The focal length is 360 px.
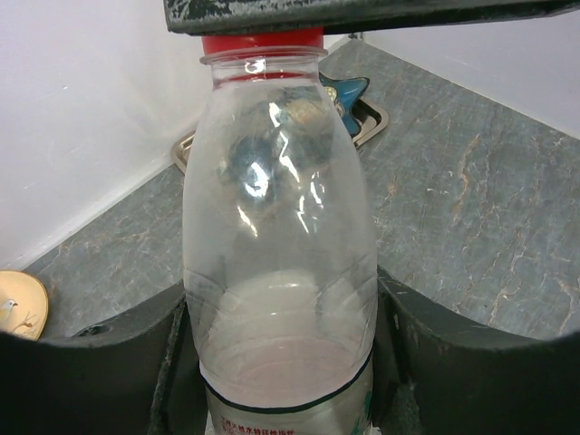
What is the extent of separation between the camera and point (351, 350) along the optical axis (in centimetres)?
8.8

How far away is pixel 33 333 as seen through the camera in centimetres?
50.4

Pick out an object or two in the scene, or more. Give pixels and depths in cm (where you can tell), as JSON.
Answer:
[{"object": "grey stone-patterned table", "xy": [471, 218], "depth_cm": 51.3}, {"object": "clear plastic bottle", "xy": [276, 208]}]

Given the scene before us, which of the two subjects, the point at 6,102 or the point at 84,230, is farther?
the point at 84,230

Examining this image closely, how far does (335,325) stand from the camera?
0.280 feet

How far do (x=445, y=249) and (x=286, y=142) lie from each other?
46.8cm

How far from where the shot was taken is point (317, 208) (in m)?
0.082

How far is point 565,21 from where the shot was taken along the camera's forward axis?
1.693ft

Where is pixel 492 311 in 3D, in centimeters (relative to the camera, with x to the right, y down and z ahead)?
(24.7, 11.6, 44.1)

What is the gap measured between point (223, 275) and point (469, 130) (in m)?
0.629

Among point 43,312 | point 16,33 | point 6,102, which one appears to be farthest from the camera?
point 43,312

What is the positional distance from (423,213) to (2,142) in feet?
2.007

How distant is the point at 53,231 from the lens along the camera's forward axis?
61.0cm

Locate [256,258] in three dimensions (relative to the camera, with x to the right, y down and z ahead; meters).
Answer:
(-0.009, 0.009, 0.081)

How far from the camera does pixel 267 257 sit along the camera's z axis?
0.081 m

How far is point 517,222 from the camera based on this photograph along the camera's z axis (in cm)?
50.0

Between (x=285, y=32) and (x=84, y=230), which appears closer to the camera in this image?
(x=285, y=32)

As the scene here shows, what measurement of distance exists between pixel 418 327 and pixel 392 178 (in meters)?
0.520
